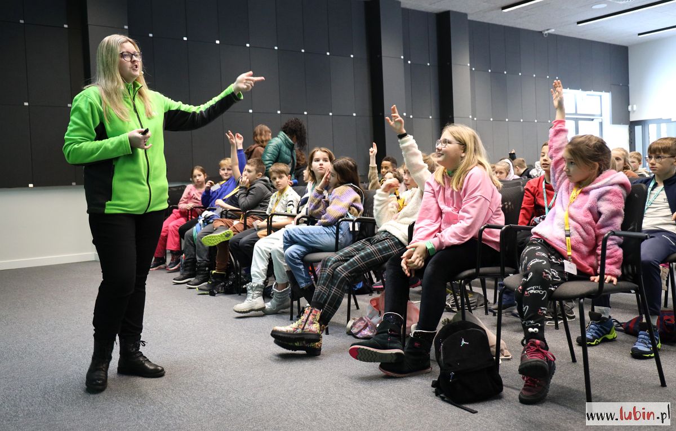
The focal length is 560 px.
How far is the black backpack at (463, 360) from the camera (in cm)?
214.6
